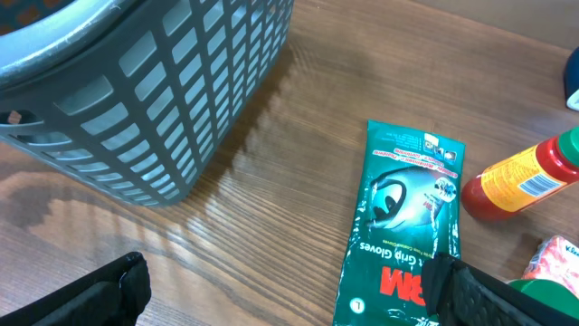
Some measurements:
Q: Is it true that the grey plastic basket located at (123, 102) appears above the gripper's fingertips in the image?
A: Yes.
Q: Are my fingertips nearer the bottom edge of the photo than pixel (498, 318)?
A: No.
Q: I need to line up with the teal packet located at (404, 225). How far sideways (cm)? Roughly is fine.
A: Roughly 14 cm right for the teal packet located at (404, 225).
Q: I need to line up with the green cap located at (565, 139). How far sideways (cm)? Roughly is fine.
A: Roughly 25 cm right for the green cap located at (565, 139).
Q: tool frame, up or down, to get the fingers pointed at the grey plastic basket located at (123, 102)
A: In the gripper's frame, the vertical direction toward the grey plastic basket located at (123, 102) is up.
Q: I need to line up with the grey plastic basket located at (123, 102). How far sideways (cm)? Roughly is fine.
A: Roughly 9 cm left for the grey plastic basket located at (123, 102).
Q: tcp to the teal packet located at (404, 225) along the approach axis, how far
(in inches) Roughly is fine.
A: 8 in more.
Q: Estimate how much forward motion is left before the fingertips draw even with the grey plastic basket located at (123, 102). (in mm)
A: The grey plastic basket located at (123, 102) is 94 mm ahead.
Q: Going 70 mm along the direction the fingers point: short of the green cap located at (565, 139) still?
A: yes
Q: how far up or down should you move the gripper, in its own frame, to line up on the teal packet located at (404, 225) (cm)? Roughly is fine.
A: The TCP, moving up or down in the end effector's frame to center on the teal packet located at (404, 225), needs to go 15 cm down.
